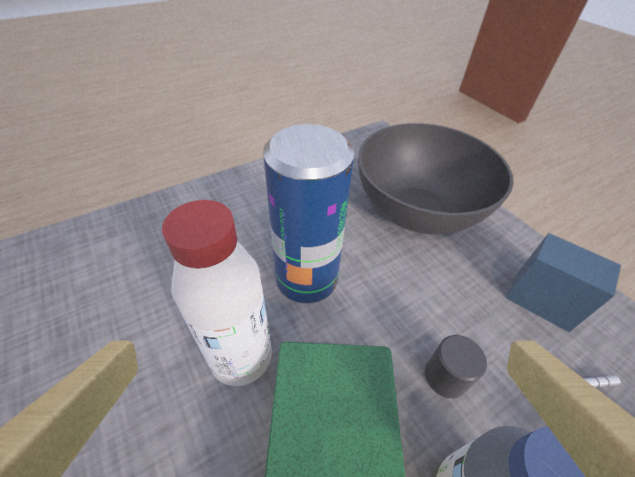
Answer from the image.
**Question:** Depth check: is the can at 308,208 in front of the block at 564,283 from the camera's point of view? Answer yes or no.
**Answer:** yes

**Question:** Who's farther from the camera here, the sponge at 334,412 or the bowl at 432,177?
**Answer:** the bowl

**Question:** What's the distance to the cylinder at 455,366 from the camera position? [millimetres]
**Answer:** 214 millimetres

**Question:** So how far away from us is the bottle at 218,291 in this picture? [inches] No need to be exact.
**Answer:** 6 inches

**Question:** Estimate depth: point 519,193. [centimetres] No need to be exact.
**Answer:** 170 centimetres

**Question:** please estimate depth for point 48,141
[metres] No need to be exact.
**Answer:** 1.87 metres

